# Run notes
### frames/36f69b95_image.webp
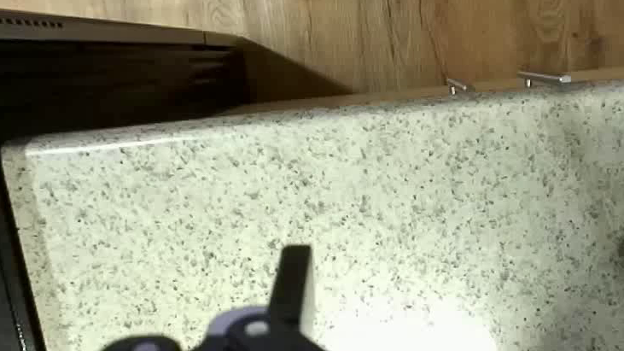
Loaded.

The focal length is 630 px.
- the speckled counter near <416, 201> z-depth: 17.9 inches
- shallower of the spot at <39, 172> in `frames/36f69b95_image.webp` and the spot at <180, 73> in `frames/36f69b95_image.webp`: The spot at <39, 172> in `frames/36f69b95_image.webp`
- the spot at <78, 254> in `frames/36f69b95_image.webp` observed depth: 20.0 inches
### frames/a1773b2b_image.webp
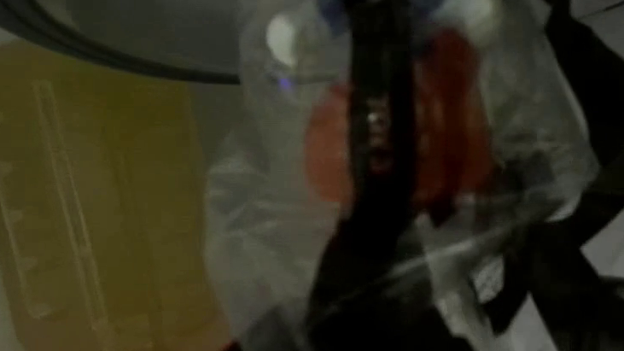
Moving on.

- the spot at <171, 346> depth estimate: 10.5 inches
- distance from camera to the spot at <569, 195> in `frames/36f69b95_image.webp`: 17.2 inches
